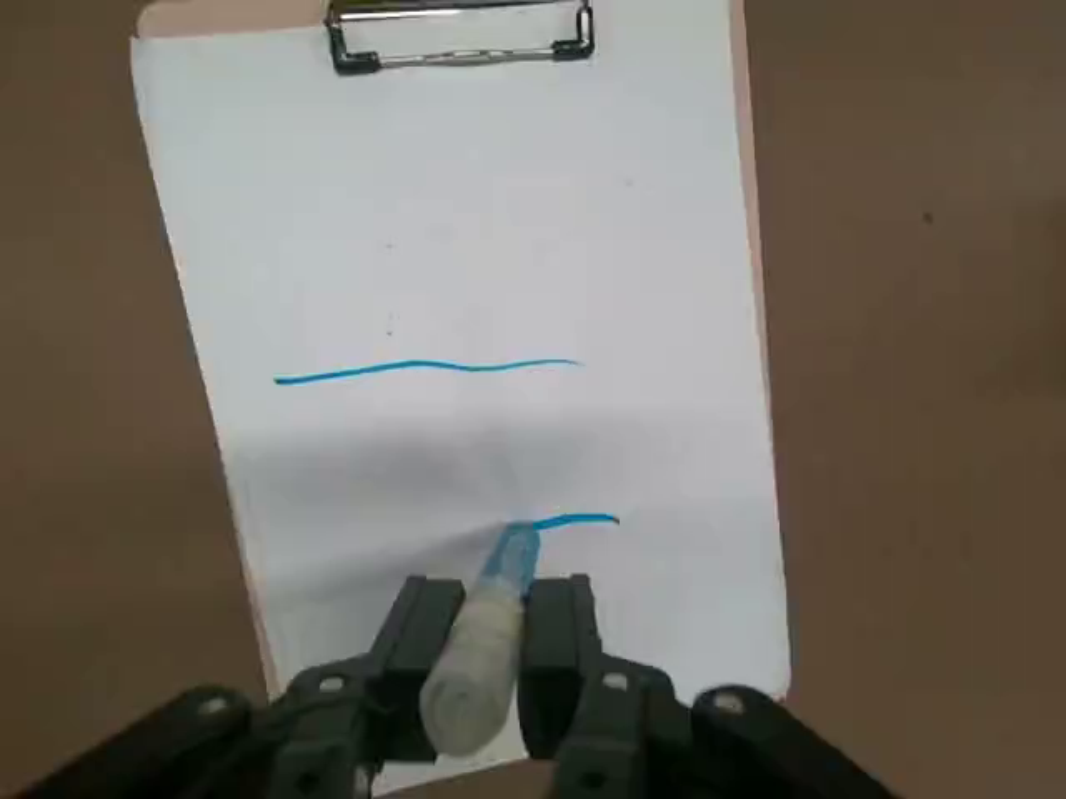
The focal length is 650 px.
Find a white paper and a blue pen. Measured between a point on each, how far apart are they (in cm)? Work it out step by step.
White paper: at (485, 250), depth ≈ 24.4 cm
Blue pen: at (487, 633), depth ≈ 11.9 cm
Offset in the image plane ≈ 10.2 cm
Depth offset = 24.4 - 11.9 = 12.5 cm
Straight-line distance = √(offset in the image plane² + depth offset²) = √(10.2² + 12.5²) = 16.1 cm
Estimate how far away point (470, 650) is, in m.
0.112
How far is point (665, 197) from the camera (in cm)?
25.5
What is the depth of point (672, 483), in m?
0.271
